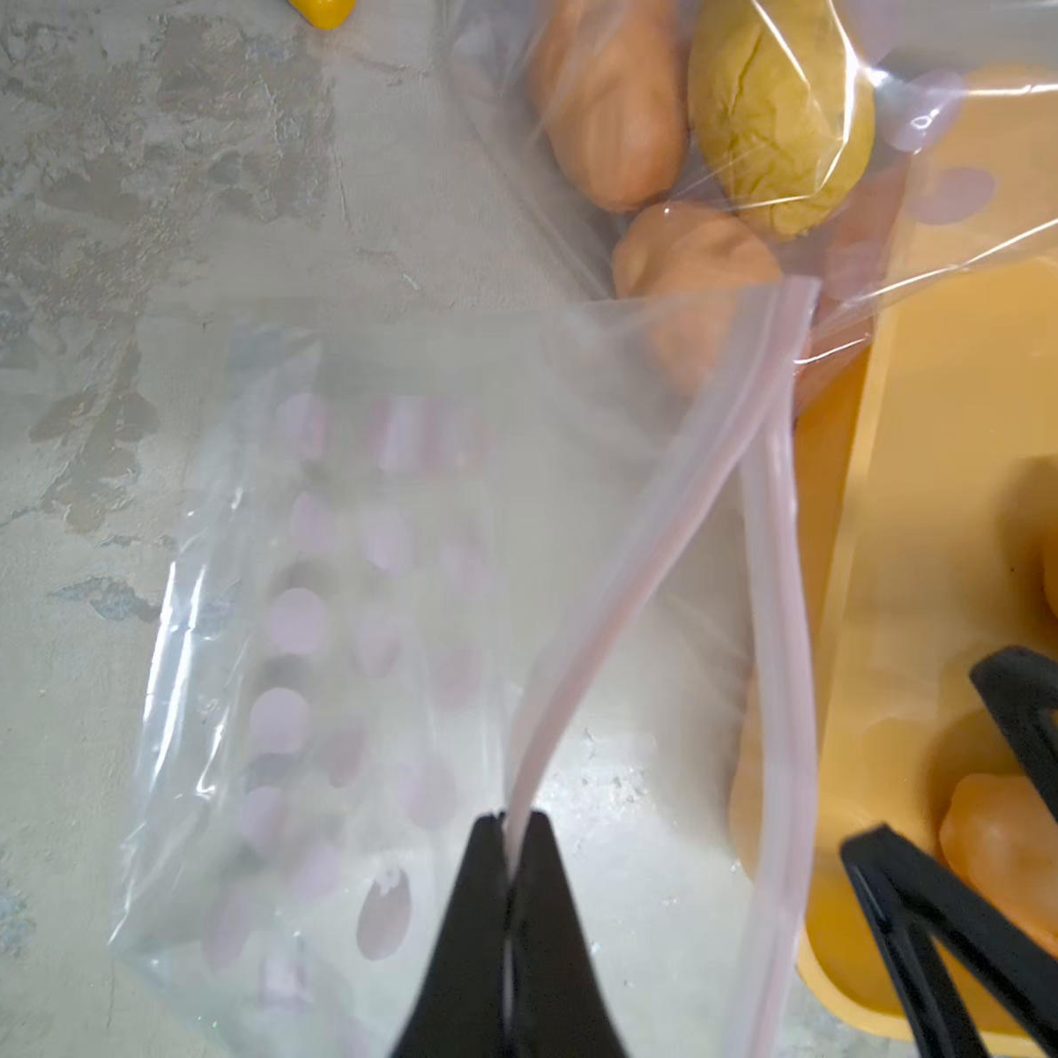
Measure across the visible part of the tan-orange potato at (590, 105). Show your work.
Physical size ≈ 5.9 cm
Edges: (536, 110), (683, 98)
Size in the image = √((683 - 536)² + (110 - 98)²) = 147 px
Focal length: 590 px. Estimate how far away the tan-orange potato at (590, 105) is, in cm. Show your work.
Depth = focal length · physical size / size in the image = 590 · 5.9 / 147 = 23.7 cm
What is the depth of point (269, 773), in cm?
25.0
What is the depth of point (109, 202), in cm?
24.8
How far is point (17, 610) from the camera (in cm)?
24.0
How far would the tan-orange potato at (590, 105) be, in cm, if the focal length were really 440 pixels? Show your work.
Depth = focal length · physical size / size in the image = 440 · 5.9 / 147 = 17.7 cm
